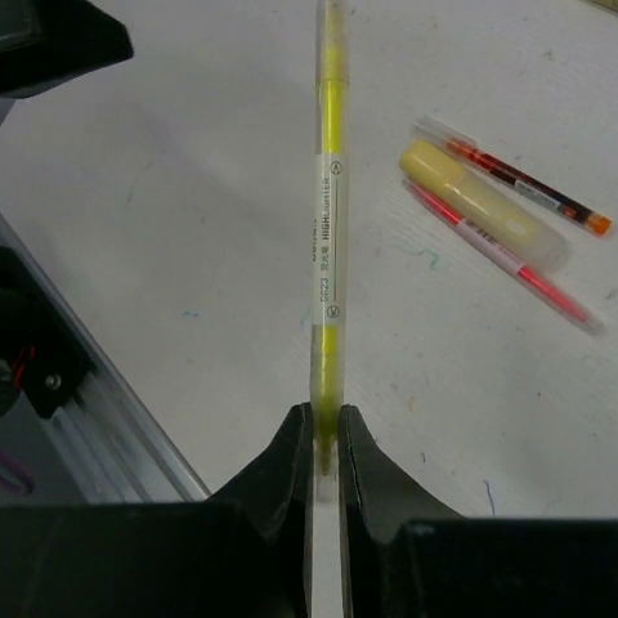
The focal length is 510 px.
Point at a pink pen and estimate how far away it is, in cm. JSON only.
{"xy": [465, 228], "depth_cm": 31.2}
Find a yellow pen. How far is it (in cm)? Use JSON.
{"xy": [334, 63], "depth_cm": 14.2}
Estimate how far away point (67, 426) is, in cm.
44.1
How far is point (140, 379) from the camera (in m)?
0.42
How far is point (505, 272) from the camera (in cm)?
30.5
